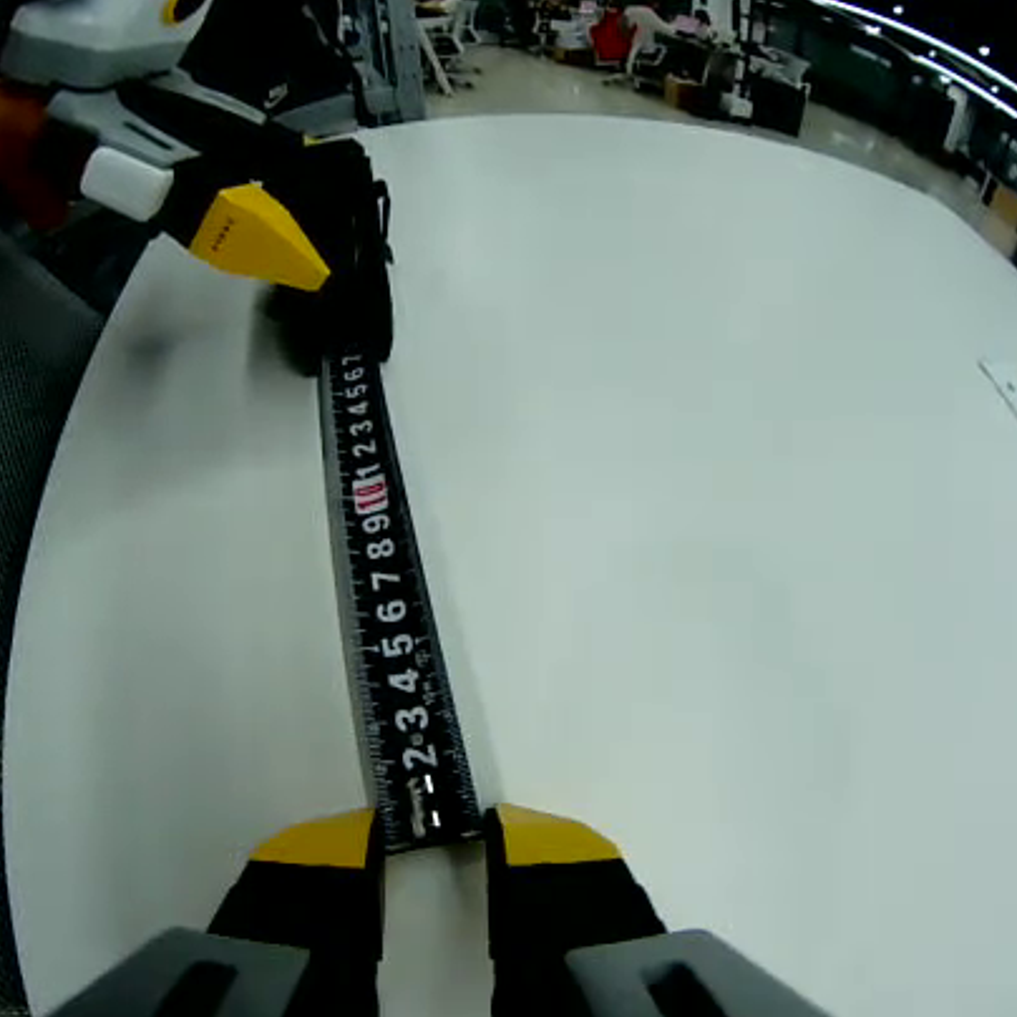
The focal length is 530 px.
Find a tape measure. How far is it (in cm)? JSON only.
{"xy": [411, 736], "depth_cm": 12.5}
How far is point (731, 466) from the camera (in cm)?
17.6
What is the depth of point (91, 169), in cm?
11.6
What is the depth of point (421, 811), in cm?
11.5
